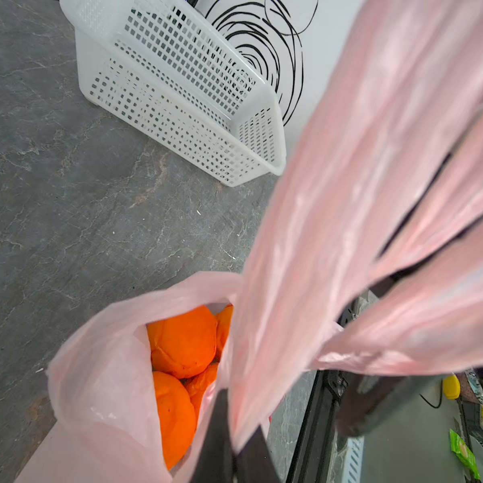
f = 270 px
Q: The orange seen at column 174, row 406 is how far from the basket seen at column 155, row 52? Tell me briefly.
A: Close to 55.3 cm.
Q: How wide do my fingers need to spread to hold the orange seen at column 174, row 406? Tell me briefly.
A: 3.1 cm or so.
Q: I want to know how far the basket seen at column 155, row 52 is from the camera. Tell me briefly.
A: 51.0 cm.
